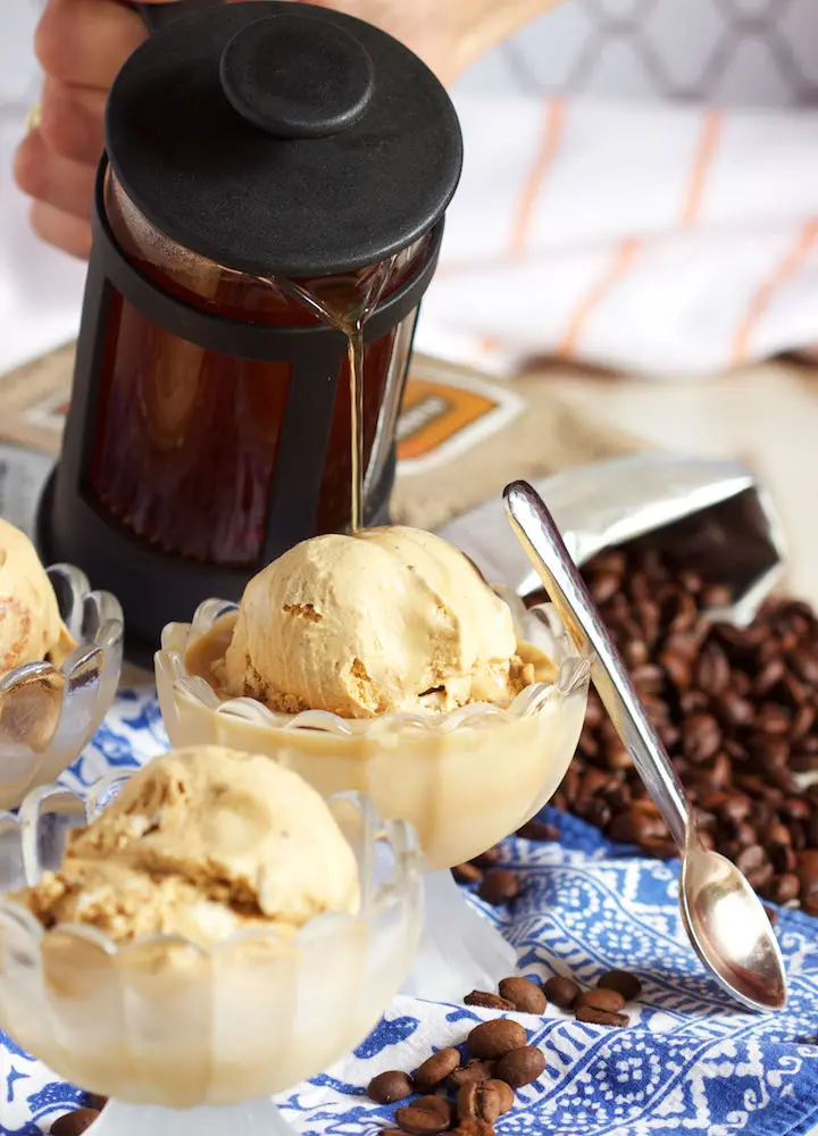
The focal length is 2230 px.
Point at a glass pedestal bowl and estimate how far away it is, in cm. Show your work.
Location: (411, 774)
Edges: (159, 651), (520, 825)
Size in the image = √((520 − 159)² + (825 − 651)²) = 401 px
Real size ≈ 9.6 cm
Distance = focal length × real size ÷ size in the image = 2230 × 9.6 ÷ 401 = 53.4 cm
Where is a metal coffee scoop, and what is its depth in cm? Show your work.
Location: (703, 873)
Edges: (517, 482), (771, 1009)
Size in the image = √((771 − 517)² + (1009 − 482)²) = 585 px
Real size ≈ 15.1 cm
Distance = focal length × real size ÷ size in the image = 2230 × 15.1 ÷ 585 = 57.6 cm
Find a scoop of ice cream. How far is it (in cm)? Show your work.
Location: (203, 852)
Edges: (16, 896), (340, 835)
Size in the image = √((340 − 16)² + (896 − 835)²) = 330 px
Real size ≈ 6.7 cm
Distance = focal length × real size ÷ size in the image = 2230 × 6.7 ÷ 330 = 45.3 cm
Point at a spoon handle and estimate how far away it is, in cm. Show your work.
Location: (599, 652)
Edges: (514, 482), (684, 846)
Size in the image = √((684 − 514)² + (846 − 482)²) = 402 px
Real size ≈ 10.1 cm
Distance = focal length × real size ÷ size in the image = 2230 × 10.1 ÷ 402 = 56.0 cm
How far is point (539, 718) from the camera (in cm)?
53.6
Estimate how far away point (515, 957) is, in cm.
59.6
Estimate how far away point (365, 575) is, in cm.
53.4
